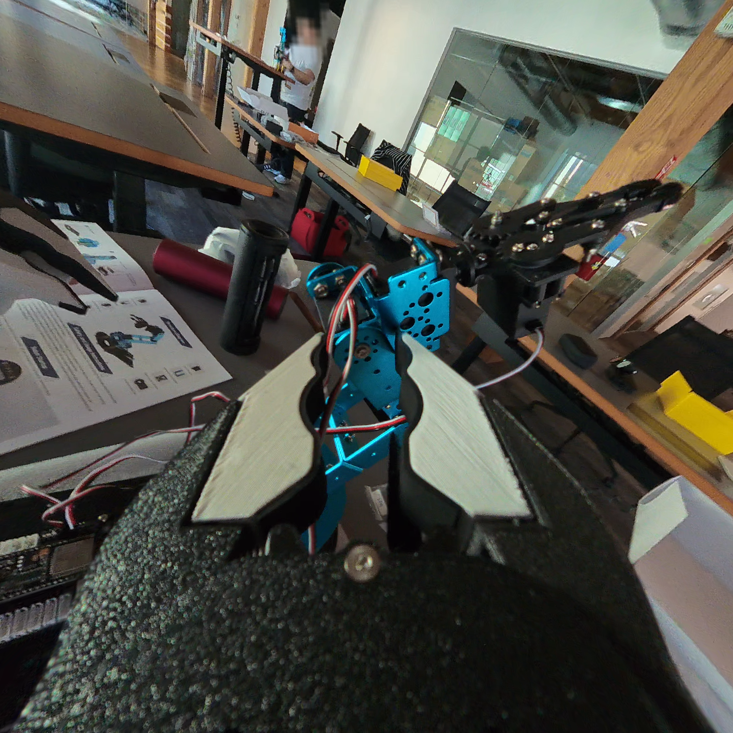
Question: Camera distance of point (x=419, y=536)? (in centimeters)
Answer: Roughly 31.9 centimeters

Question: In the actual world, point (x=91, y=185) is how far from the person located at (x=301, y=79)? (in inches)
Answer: Roughly 128.3 inches

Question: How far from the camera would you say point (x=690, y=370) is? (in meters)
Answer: Roughly 1.859 meters

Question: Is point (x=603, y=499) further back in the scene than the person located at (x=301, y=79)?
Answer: Nope

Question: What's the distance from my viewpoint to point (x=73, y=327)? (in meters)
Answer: Roughly 0.364 meters

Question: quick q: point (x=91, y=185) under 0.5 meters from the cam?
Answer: Nope

